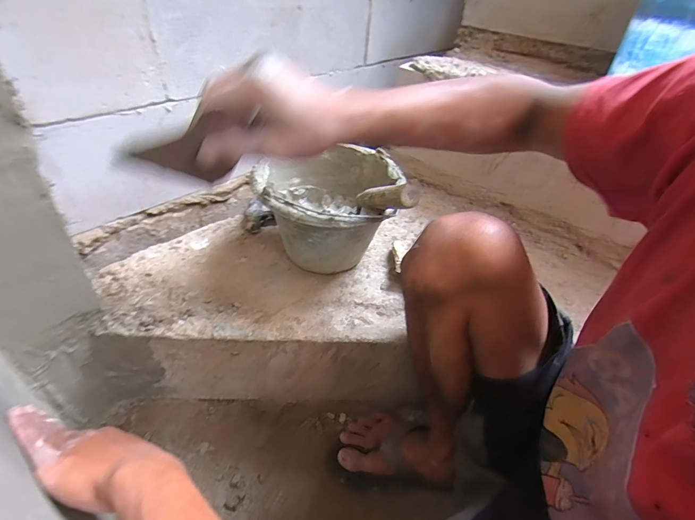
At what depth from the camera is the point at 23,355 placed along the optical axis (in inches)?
17.50

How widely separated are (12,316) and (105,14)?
0.455 m

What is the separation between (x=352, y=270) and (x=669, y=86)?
1.562 feet

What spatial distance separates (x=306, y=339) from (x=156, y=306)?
0.239 metres

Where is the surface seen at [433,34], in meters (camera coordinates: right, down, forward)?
(0.287, -0.750, 1.159)

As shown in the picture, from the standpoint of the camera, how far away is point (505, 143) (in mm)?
412

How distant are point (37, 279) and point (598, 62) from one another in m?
1.093

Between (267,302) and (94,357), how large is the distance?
0.874 ft

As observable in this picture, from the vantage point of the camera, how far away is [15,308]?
1.352 ft

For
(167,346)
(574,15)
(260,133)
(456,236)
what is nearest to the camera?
(260,133)

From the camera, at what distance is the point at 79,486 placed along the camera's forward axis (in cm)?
30.3

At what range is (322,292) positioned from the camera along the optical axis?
60.7 centimetres

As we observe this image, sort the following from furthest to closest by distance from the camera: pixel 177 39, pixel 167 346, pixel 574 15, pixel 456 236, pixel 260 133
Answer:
1. pixel 574 15
2. pixel 177 39
3. pixel 167 346
4. pixel 456 236
5. pixel 260 133

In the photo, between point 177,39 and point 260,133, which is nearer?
point 260,133

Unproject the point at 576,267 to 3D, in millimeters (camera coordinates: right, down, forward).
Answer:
(477, 15, 726)

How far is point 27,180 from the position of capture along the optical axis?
1.191 ft

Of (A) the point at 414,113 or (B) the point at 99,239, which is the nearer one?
(A) the point at 414,113

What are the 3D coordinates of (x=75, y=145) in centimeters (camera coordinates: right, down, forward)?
(-45.2, -19.1, 58.0)

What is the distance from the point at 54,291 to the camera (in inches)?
17.19

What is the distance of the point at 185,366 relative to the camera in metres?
0.575

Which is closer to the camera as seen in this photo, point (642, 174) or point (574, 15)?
point (642, 174)

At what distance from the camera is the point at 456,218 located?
36.9 cm

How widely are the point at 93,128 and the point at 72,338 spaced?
0.347m
